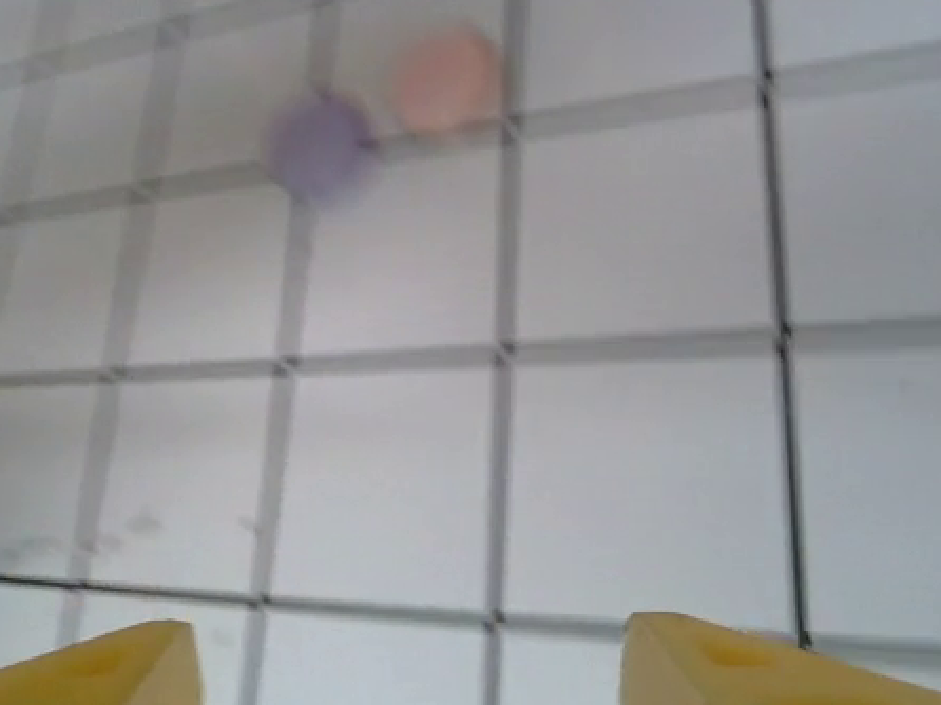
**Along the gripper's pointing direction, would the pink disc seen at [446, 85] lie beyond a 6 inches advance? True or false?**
True.

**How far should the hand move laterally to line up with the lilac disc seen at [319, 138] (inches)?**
1.4 inches left.

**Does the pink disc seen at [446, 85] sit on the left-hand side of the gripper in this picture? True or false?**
False.

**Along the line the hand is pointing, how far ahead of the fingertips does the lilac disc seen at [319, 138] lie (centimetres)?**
Around 30.8 centimetres.

